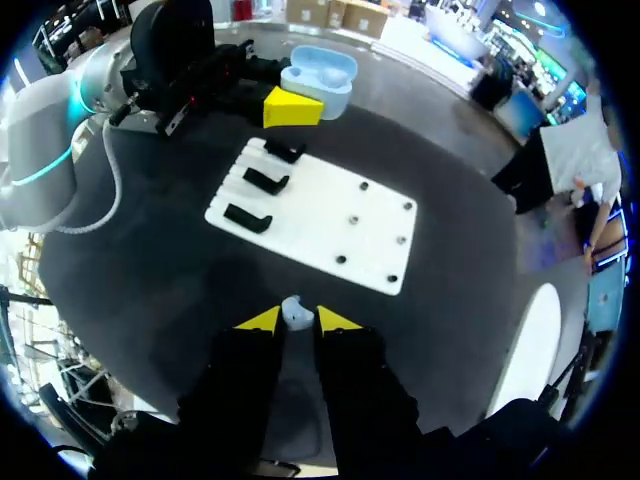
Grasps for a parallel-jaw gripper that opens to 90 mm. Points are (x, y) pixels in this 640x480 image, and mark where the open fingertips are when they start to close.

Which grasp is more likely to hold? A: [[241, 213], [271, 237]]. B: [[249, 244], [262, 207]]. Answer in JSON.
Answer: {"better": "B", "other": "finger_hits_object"}

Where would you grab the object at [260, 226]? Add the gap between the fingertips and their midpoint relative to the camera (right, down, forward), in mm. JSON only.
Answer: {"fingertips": [[242, 237], [253, 208]], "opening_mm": 43, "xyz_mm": [-79, -15, 274]}

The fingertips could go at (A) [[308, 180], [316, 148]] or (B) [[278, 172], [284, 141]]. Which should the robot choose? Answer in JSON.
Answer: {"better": "B", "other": "misses"}

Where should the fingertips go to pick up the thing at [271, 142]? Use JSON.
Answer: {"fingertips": [[260, 156], [309, 155]]}

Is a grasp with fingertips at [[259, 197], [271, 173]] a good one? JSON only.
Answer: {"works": true}

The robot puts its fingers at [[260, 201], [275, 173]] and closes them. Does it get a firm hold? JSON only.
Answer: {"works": true}

